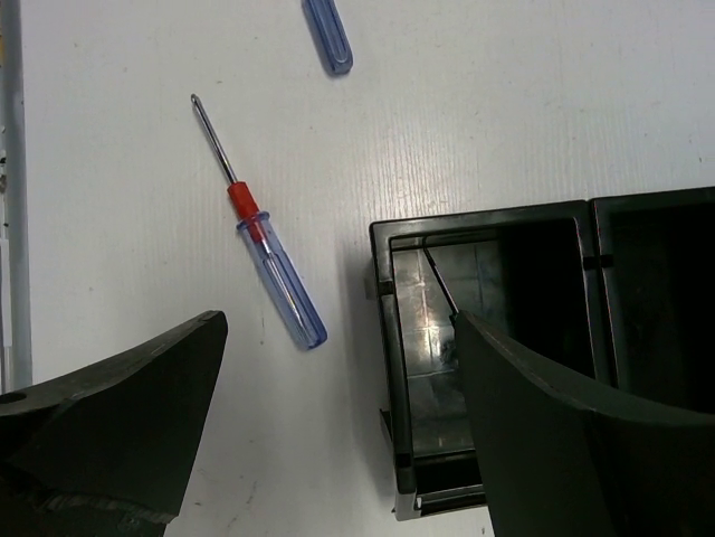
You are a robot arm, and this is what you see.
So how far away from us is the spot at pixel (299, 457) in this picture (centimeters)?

about 29.7 centimeters

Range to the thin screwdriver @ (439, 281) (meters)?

about 0.306 meters

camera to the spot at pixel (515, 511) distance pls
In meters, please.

about 0.096 meters

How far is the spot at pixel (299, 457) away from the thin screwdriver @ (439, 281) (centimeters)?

about 15.4 centimeters

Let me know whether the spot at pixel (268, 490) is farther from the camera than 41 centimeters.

nope

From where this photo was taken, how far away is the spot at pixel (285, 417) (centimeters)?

about 29.8 centimeters

